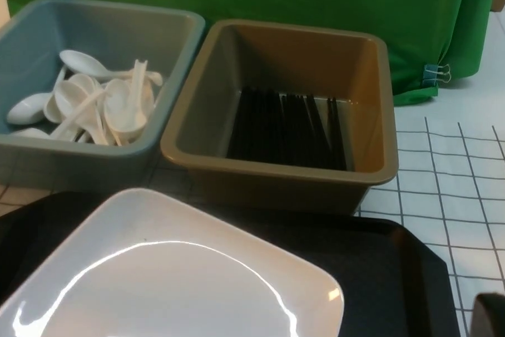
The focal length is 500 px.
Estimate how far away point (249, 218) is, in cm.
53.2
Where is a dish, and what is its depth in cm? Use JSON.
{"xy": [166, 303], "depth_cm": 43.8}
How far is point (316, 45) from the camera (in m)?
0.684
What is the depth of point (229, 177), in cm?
48.7
